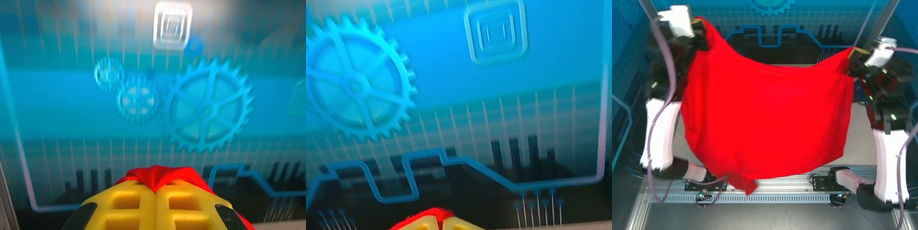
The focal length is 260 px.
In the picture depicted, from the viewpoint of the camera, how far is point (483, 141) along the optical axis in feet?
2.05

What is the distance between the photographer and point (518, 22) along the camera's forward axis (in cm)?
51.7

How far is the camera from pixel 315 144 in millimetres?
654

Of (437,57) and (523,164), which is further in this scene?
(523,164)

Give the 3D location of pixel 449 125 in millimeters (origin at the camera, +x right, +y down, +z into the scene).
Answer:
(-24, 25, 612)

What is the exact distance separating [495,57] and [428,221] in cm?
49.5

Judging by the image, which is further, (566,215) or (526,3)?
(566,215)

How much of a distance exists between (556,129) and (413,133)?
13.04 inches

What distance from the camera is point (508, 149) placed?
0.63 m

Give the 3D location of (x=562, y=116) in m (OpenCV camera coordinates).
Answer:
(0.225, 0.003, 0.587)

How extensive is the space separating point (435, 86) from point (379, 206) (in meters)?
0.41

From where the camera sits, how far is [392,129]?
2.050ft

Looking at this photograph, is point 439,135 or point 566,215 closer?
point 439,135

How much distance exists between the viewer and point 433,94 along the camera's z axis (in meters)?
0.58

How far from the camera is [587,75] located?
21.60 inches

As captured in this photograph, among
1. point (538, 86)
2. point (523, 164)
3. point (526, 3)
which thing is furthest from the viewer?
point (523, 164)

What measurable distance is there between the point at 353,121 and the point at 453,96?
258 millimetres

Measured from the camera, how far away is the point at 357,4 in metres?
0.52

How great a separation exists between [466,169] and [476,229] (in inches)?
23.19

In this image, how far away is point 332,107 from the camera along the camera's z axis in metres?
0.61

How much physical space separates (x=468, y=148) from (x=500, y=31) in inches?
10.78

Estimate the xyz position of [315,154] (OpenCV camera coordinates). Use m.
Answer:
(-0.391, 0.108, 0.667)

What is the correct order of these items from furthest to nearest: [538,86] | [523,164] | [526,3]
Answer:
[523,164], [538,86], [526,3]
